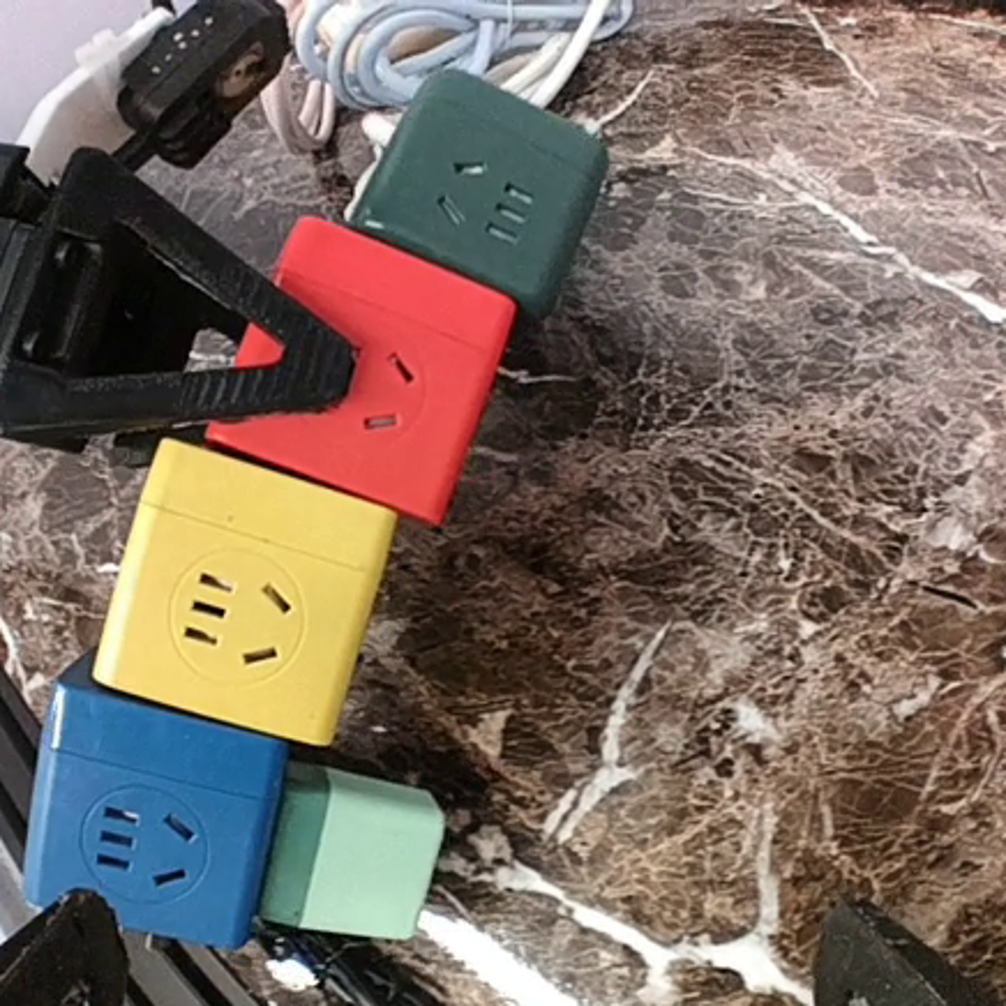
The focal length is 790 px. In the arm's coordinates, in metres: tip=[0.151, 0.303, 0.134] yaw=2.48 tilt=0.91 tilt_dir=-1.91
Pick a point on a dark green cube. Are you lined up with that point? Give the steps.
Dark green cube: at (488, 183)
Going straight down, the gripper lands at: (660, 910)
Offset right in the image ≈ -0.008 m
Offset up in the image ≈ 0.170 m
Image right, in the arm's axes = (cos(yaw), sin(yaw)) = (cos(2.48), sin(2.48)) = (-0.789, 0.614)
Image up, in the arm's axes = (-sin(yaw), cos(yaw)) = (-0.614, -0.789)
Move = offset right * image right + offset up * image up = -0.008 * (-0.789, 0.614) + 0.170 * (-0.614, -0.789) = (-0.098, -0.139) m
Goal = tip + move = (0.151, 0.303) + (-0.098, -0.139) = (0.053, 0.164) m
Distance to move = sqrt((-0.098)^2 + (-0.139)^2) = 0.170 m
Lined up (within 0.02 m)? 0.170 >= 0.02, so no
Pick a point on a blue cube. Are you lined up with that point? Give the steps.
Blue cube: at (153, 813)
Going straight down, the gripper lands at: (660, 910)
Offset right in the image ≈ -0.096 m
Offset up in the image ≈ 0.022 m
Image right, in the arm's axes = (cos(yaw), sin(yaw)) = (cos(2.48), sin(2.48)) = (-0.789, 0.614)
Image up, in the arm's axes = (-sin(yaw), cos(yaw)) = (-0.614, -0.789)
Move = offset right * image right + offset up * image up = -0.096 * (-0.789, 0.614) + 0.022 * (-0.614, -0.789) = (0.062, -0.076) m
Goal = tip + move = (0.151, 0.303) + (0.062, -0.076) = (0.213, 0.227) m
Distance to move = sqrt(0.062^2 + (-0.076)^2) = 0.098 m
Lined up (within 0.02 m)? 0.098 >= 0.02, so no
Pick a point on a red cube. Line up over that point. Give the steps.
Red cube: at (425, 328)
Going straight down, the gripper lands at: (660, 910)
Offset right in the image ≈ -0.027 m
Offset up in the image ≈ 0.130 m
Image right, in the arm's axes = (cos(yaw), sin(yaw)) = (cos(2.48), sin(2.48)) = (-0.789, 0.614)
Image up, in the arm's axes = (-sin(yaw), cos(yaw)) = (-0.614, -0.789)
Move = offset right * image right + offset up * image up = -0.027 * (-0.789, 0.614) + 0.130 * (-0.614, -0.789) = (-0.059, -0.119) m
Goal = tip + move = (0.151, 0.303) + (-0.059, -0.119) = (0.092, 0.184) m
Distance to move = sqrt((-0.059)^2 + (-0.119)^2) = 0.133 m
Lined up to begin with (within 0.02 m)? 0.133 >= 0.02, so no
